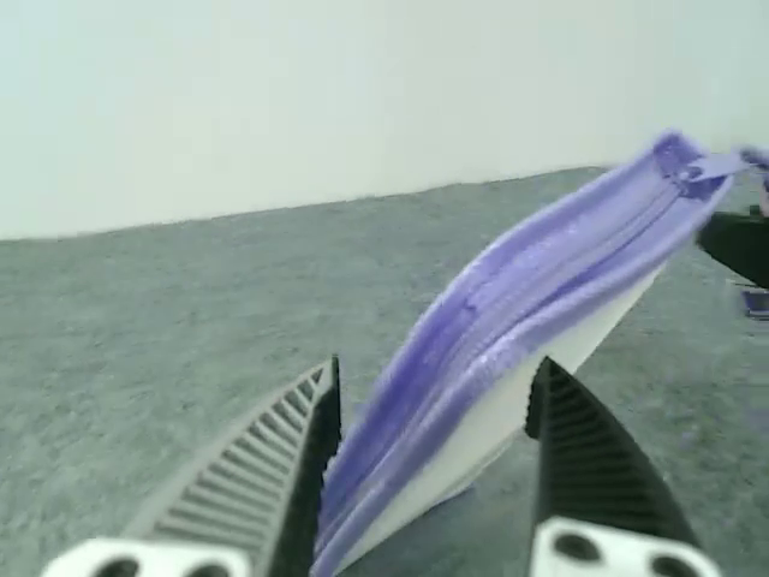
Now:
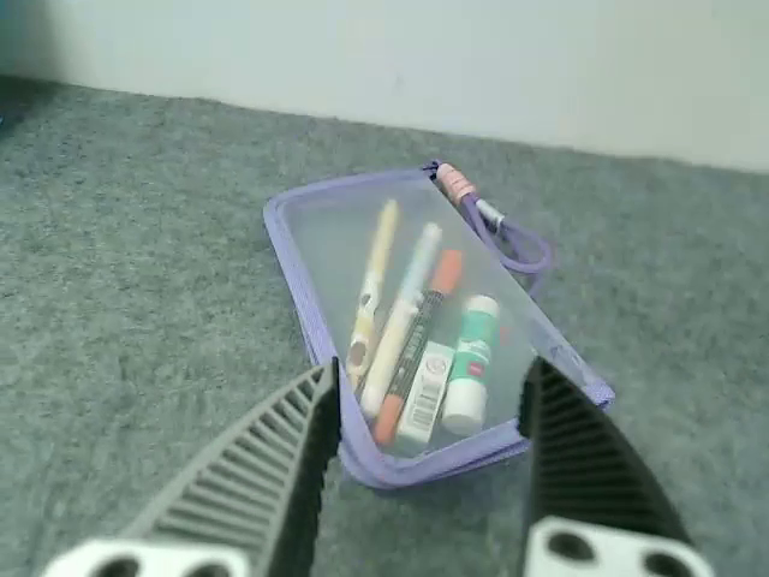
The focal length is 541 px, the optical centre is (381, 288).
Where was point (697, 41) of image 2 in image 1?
[439, 87]
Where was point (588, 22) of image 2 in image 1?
[345, 93]
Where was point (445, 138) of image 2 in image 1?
[256, 217]
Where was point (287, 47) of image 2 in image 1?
[75, 174]
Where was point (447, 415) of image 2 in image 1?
hidden
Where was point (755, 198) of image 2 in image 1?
[528, 199]
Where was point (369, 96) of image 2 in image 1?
[172, 198]
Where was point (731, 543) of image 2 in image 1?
hidden
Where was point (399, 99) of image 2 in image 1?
[202, 193]
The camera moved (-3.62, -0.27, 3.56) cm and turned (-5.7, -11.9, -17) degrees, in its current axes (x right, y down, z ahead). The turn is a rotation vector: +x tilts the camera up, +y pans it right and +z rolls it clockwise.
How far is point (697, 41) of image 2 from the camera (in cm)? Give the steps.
In image 1: (439, 87)
Lens distortion: small
With the camera's turn undone = (439, 87) rotated by (5.7, 11.9, 17) degrees = (633, 56)
Shift in x = 633 - 697 = -64 px
Pixels from centre = 633 - 381 = 252 px
Depth = (focal length × move right - pixels from centre × move ahead) / shift = (541 × (-3.62) - 252 × 3.56) / (-64) = (-1958.42 - 897.12) / (-64) = -2855.54 / (-64) = 44.6 cm
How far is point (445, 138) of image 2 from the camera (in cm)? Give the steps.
In image 1: (256, 217)
Lens distortion: small
With the camera's turn undone = (256, 217) rotated by (5.7, 11.9, 17) degrees = (402, 147)
Shift in x = 402 - 445 = -43 px
Pixels from centre = 402 - 381 = 21 px
Depth = (focal length × move right - pixels from centre × move ahead) / shift = (541 × (-3.62) - 21 × 3.56) / (-43) = (-1958.42 - 74.76) / (-43) = -2033.18 / (-43) = 47.3 cm
